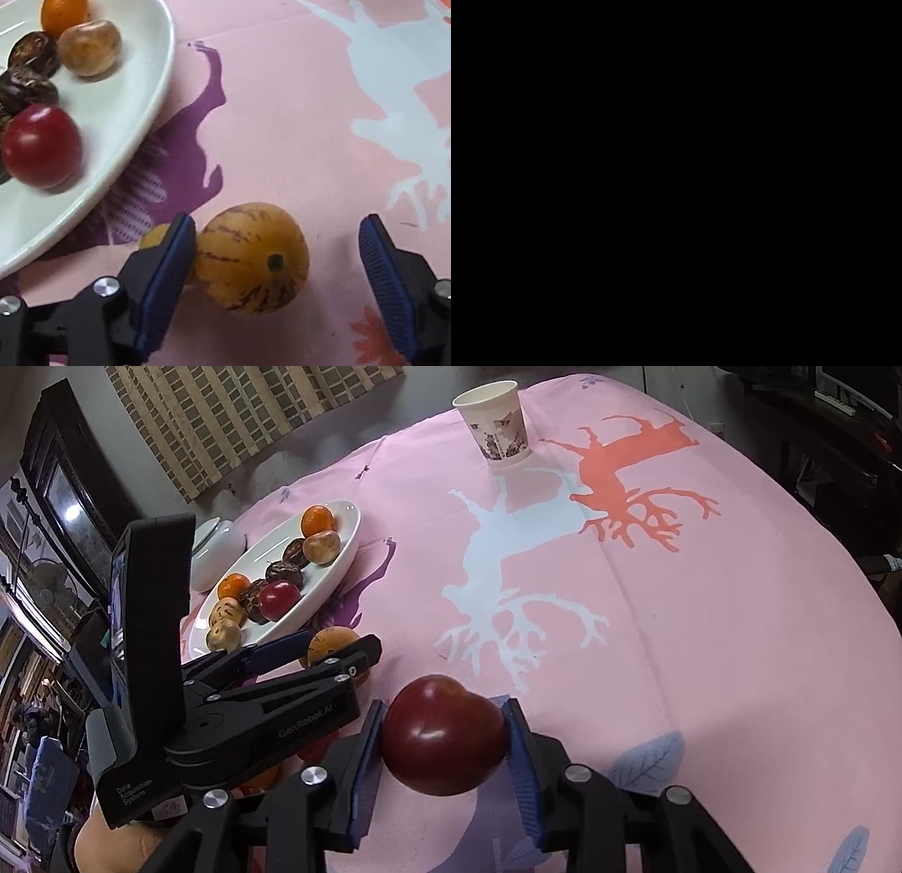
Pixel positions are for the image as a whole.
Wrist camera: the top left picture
What's the spatial distance between the point at column 172, row 82 and the white oval plate located at column 127, row 41?
a) 0.047m
b) 0.081m
a
depth from camera for the point at column 45, row 61
a) 0.203m
b) 0.378m
c) 0.059m
d) 0.109m
a
Does the striped tan melon-like fruit located at column 253, row 258 or the white oval plate located at column 127, row 41 sit farther from the camera?
a) the white oval plate
b) the striped tan melon-like fruit
a
Distance between the striped tan melon-like fruit located at column 253, row 258 and the point at column 45, row 61 please
a) 0.278m
b) 0.409m
c) 0.189m
c
Estimate depth: the point at column 363, row 133.
a) 0.169m
b) 0.321m
a
